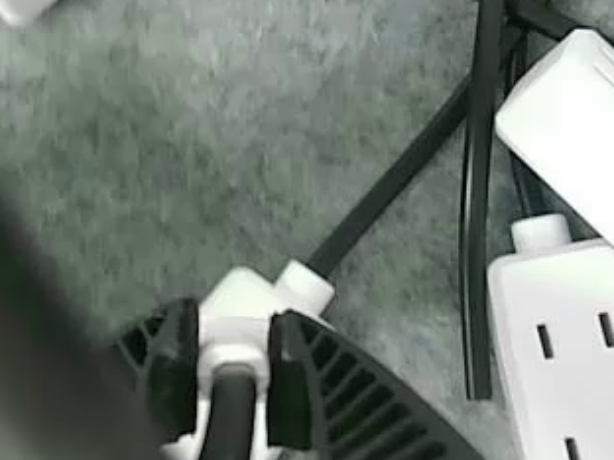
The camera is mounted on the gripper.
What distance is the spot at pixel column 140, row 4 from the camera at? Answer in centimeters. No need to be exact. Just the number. 21
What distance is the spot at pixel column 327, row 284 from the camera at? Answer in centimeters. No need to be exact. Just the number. 19
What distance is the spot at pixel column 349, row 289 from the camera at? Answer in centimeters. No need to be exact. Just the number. 20
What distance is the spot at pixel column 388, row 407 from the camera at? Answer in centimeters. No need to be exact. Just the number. 11
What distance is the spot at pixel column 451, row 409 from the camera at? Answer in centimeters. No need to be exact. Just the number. 19
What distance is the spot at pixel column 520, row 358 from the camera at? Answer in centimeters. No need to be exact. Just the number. 17
